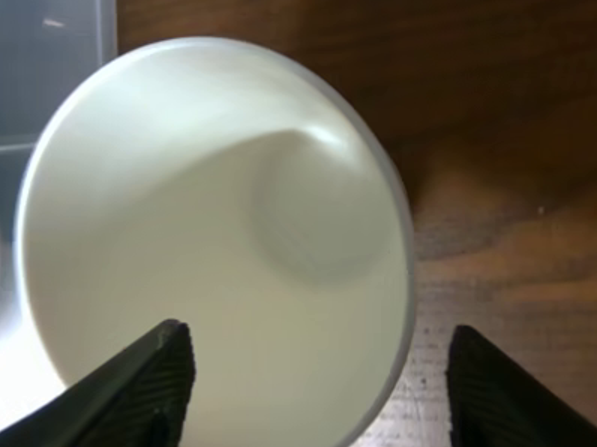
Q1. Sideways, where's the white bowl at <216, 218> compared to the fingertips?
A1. left: 1.2 inches

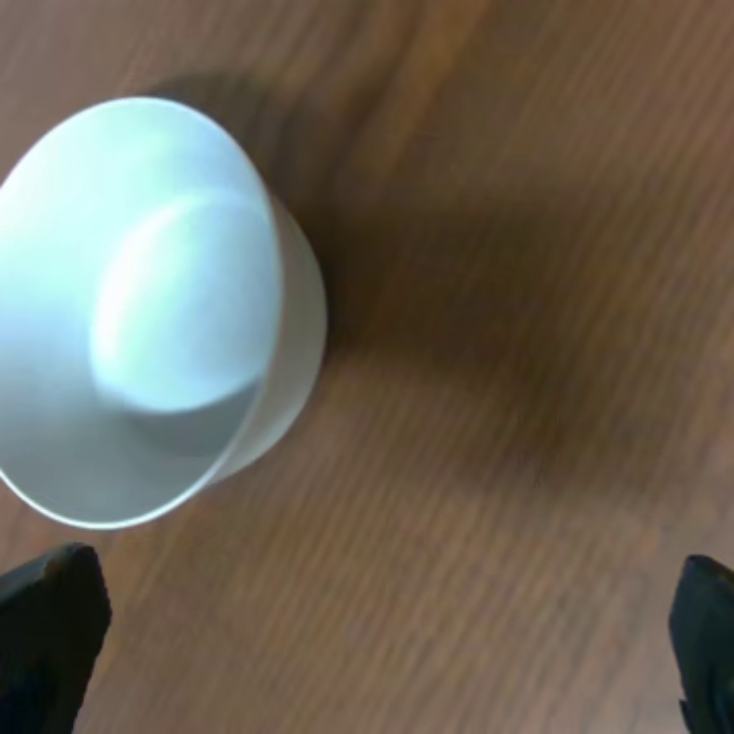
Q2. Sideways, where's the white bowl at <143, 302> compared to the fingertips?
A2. left: 3.3 inches

